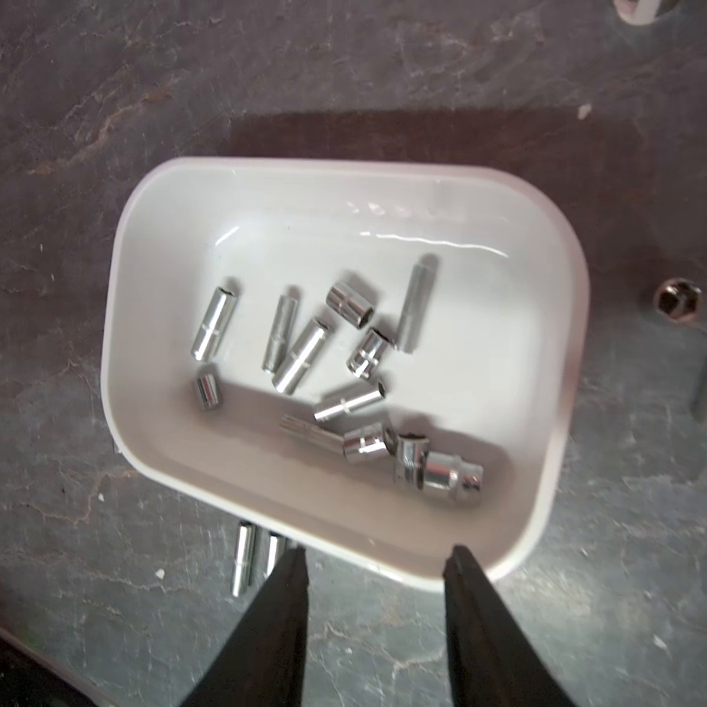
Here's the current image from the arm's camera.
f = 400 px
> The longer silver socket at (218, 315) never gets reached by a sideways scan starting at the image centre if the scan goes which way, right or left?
right
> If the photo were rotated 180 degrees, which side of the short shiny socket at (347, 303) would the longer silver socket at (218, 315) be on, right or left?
right
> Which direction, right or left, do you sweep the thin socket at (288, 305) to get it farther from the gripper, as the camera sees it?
left
